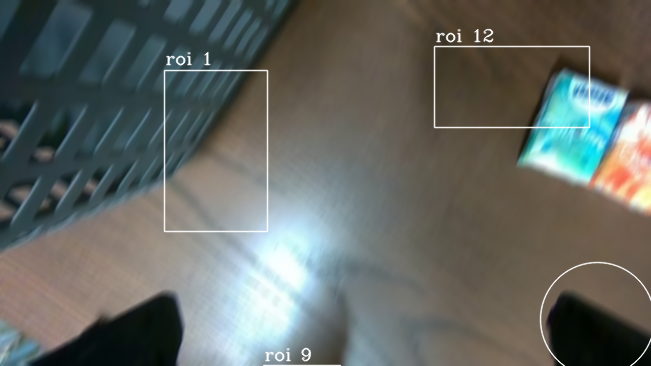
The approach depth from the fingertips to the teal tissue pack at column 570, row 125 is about 20.3 centimeters.
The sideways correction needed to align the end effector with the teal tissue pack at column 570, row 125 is 15.7 centimeters to the right.
